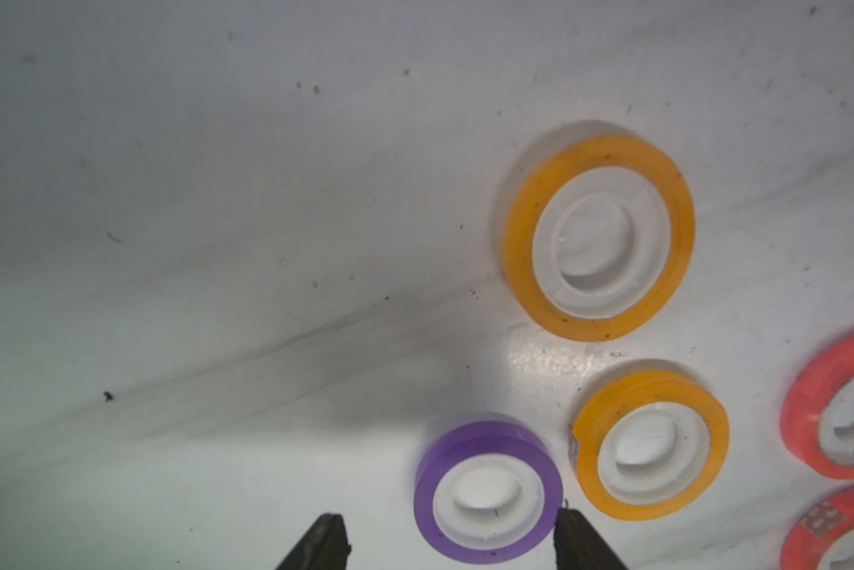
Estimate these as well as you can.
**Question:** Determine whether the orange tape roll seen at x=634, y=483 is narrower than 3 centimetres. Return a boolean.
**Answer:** False

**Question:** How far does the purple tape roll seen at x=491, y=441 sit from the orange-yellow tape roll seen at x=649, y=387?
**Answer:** 5.5 centimetres.

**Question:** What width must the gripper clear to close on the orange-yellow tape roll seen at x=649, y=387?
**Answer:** 5.6 centimetres.

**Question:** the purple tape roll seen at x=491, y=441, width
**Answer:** 5.4 centimetres.

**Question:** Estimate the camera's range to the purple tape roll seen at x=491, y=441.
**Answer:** 12.3 centimetres.

